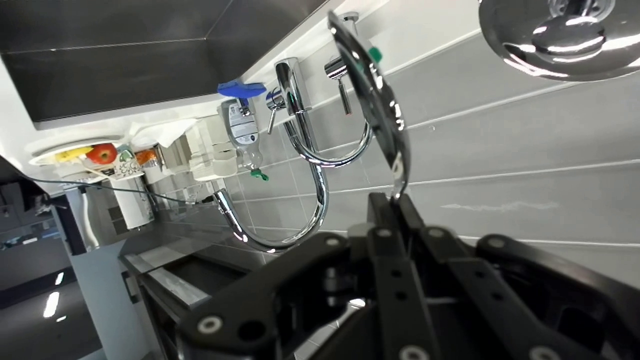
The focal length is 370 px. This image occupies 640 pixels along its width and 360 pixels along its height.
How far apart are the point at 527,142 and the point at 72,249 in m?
3.091

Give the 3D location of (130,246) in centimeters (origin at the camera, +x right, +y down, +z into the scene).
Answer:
(-157.5, 53.0, 300.0)

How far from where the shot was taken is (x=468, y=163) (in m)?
0.578

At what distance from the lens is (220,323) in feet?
0.277

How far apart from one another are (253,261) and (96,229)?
74.56 inches

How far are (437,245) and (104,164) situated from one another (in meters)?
1.142

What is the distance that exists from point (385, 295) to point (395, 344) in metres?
0.018

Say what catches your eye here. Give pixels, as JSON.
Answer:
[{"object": "metal spoon", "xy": [374, 94]}]

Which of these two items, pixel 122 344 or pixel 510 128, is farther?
pixel 122 344

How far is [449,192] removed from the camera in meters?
0.621

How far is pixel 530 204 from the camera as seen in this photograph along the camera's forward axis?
1.707 feet

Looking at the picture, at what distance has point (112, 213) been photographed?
2.818m

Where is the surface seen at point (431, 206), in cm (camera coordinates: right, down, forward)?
(19.6, 4.6, 66.3)

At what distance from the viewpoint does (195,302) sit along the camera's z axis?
1386 mm

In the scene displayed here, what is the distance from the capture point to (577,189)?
1.531 feet

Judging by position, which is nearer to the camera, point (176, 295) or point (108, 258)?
point (176, 295)

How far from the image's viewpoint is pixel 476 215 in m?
0.595

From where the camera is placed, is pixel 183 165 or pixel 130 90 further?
pixel 183 165
